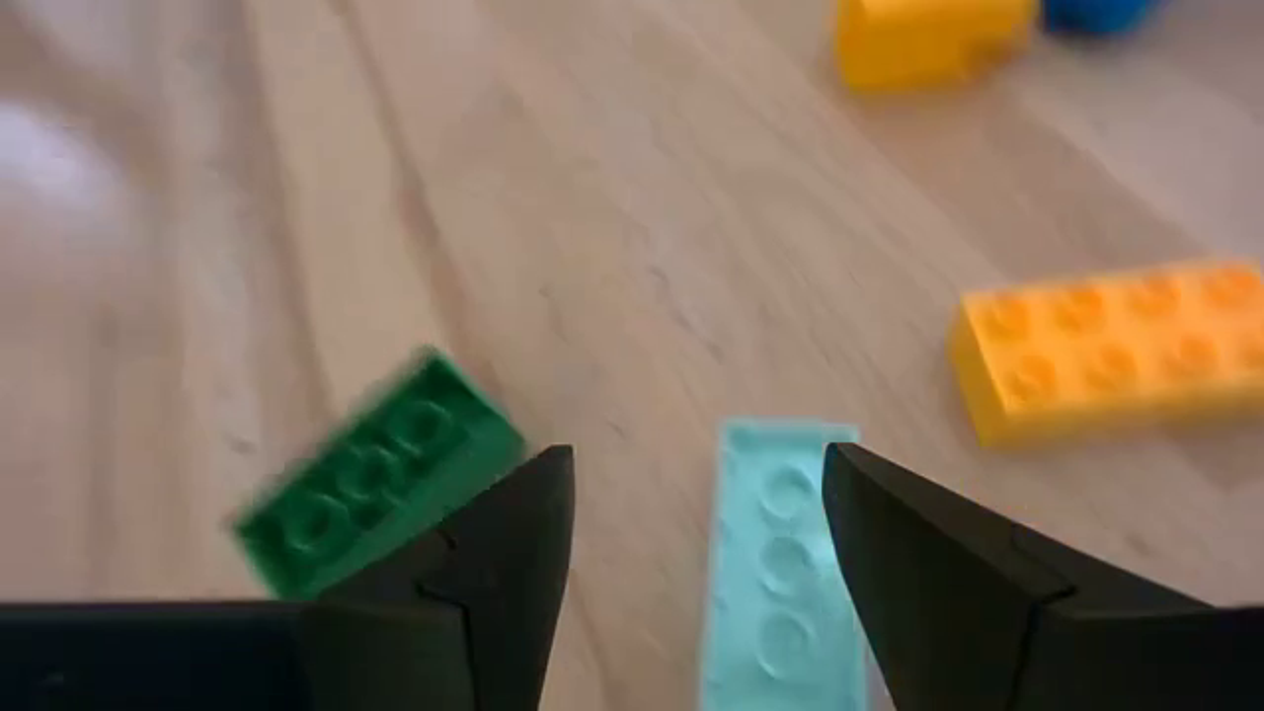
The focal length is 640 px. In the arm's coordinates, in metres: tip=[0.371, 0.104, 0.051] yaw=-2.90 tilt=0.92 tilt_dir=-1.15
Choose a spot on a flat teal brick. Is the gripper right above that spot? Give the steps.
Flat teal brick: at (779, 563)
Spot straight below the gripper: (721, 532)
Offset right in the image ~ 0.012 m
Offset up in the image ~ -0.007 m
Image right, in the arm's axes = (cos(yaw), sin(yaw)) = (cos(-2.90), sin(-2.90)) = (-0.971, -0.239)
Image up, in the arm's axes = (-sin(yaw), cos(yaw)) = (0.239, -0.971)
Move = offset right * image right + offset up * image up = 0.012 * (-0.971, -0.239) + (-0.007) * (0.239, -0.971) = (-0.013, 0.004) m
Goal = tip + move = (0.371, 0.104) + (-0.013, 0.004) = (0.358, 0.108) m
Length of the move = sqrt((-0.013)**2 + 0.004**2) = 0.014 m
Lined up (within 0.02 m)? 0.014 < 0.02, so yes
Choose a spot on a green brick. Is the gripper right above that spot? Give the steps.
Green brick: at (376, 492)
Spot straight below the gripper: (721, 532)
Offset right in the image ~ -0.079 m
Offset up in the image ~ 0.010 m
Image right, in the arm's axes = (cos(yaw), sin(yaw)) = (cos(-2.90), sin(-2.90)) = (-0.971, -0.239)
Image up, in the arm's axes = (-sin(yaw), cos(yaw)) = (0.239, -0.971)
Move = offset right * image right + offset up * image up = -0.079 * (-0.971, -0.239) + 0.010 * (0.239, -0.971) = (0.079, 0.009) m
Goal = tip + move = (0.371, 0.104) + (0.079, 0.009) = (0.450, 0.113) m
Length of the move = sqrt(0.079**2 + 0.009**2) = 0.080 m
Lined up (within 0.02 m)? 0.080 >= 0.02, so no
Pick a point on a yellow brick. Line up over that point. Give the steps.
Yellow brick: at (1116, 346)
Spot straight below the gripper: (721, 532)
Offset right in the image ~ 0.091 m
Offset up in the image ~ 0.035 m
Image right, in the arm's axes = (cos(yaw), sin(yaw)) = (cos(-2.90), sin(-2.90)) = (-0.971, -0.239)
Image up, in the arm's axes = (-sin(yaw), cos(yaw)) = (0.239, -0.971)
Move = offset right * image right + offset up * image up = 0.091 * (-0.971, -0.239) + 0.035 * (0.239, -0.971) = (-0.080, -0.056) m
Goal = tip + move = (0.371, 0.104) + (-0.080, -0.056) = (0.291, 0.048) m
Length of the move = sqrt((-0.080)**2 + (-0.056)**2) = 0.098 m
Lined up before the move (within 0.02 m)? 0.098 >= 0.02, so no
